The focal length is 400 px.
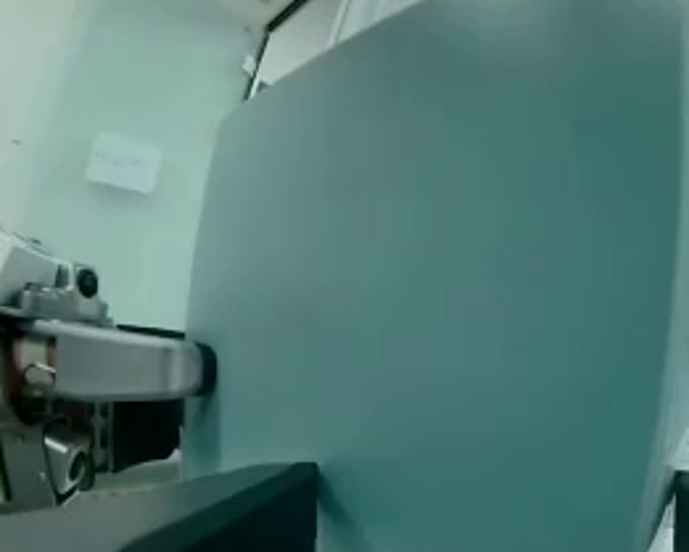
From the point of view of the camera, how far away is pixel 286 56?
1846mm

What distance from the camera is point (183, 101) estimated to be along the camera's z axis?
187.4cm

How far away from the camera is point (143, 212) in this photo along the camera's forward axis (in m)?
1.84

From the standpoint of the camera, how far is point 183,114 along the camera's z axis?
6.157ft

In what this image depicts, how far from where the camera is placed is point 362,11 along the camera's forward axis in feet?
3.85

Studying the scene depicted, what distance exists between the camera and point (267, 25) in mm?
1946

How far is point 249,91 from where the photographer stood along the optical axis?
1.99 meters

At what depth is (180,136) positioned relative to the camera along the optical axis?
74.22 inches

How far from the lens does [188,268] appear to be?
6.408 feet
